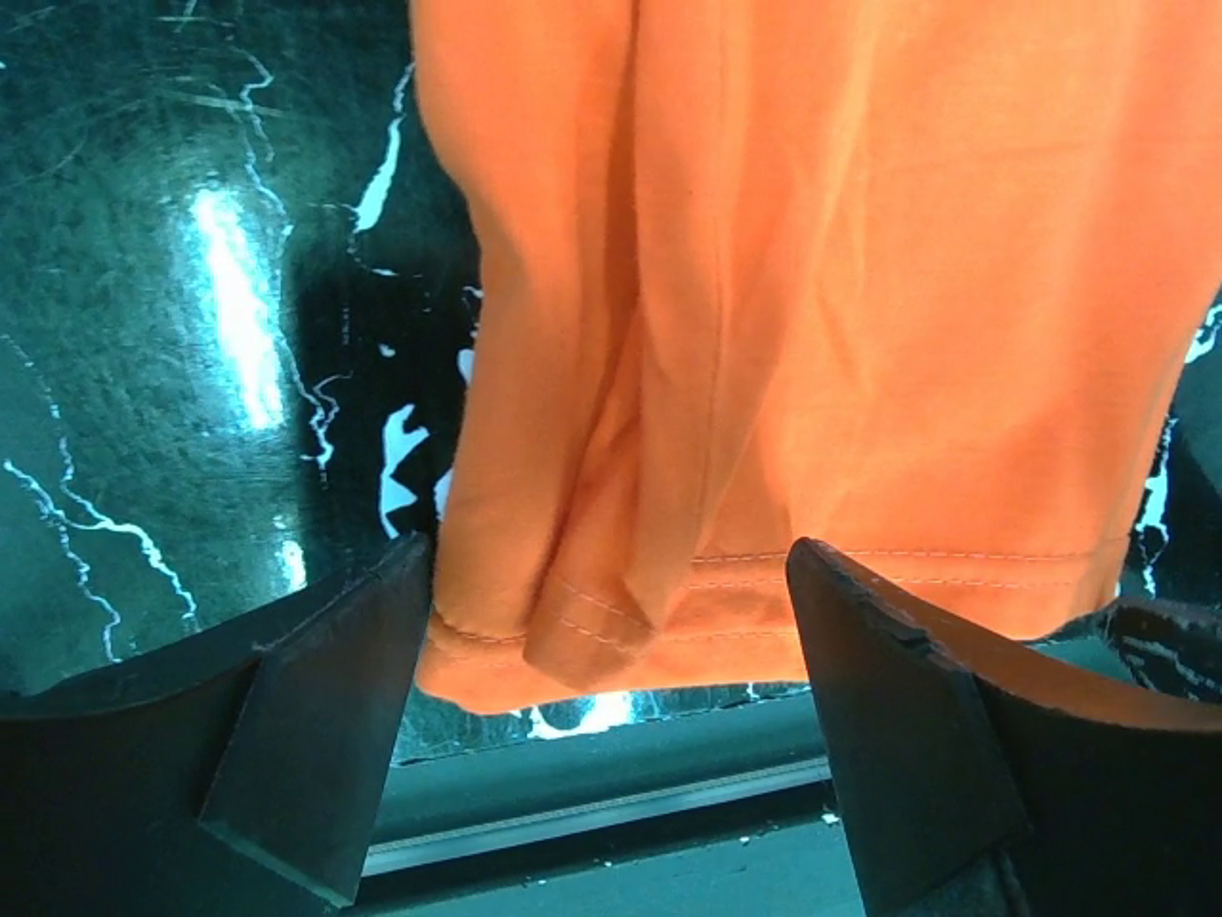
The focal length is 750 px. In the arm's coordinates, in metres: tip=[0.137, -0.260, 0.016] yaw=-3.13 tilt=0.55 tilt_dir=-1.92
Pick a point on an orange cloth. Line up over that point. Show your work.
Orange cloth: at (854, 276)
Going straight down, the gripper lands at: (604, 562)
Gap right in the image ~ 0.047 m
Gap up in the image ~ 0.055 m
Image right, in the arm's axes = (cos(yaw), sin(yaw)) = (cos(-3.13), sin(-3.13)) = (-1.000, -0.012)
Image up, in the arm's axes = (-sin(yaw), cos(yaw)) = (0.012, -1.000)
Move = gap right * image right + gap up * image up = 0.047 * (-1.000, -0.012) + 0.055 * (0.012, -1.000) = (-0.046, -0.056) m
New position = tip + move = (0.137, -0.260) + (-0.046, -0.056) = (0.091, -0.316) m
Distance to move = sqrt((-0.046)**2 + (-0.056)**2) = 0.072 m
Lined up already (within 0.02 m)? 0.072 >= 0.02, so no
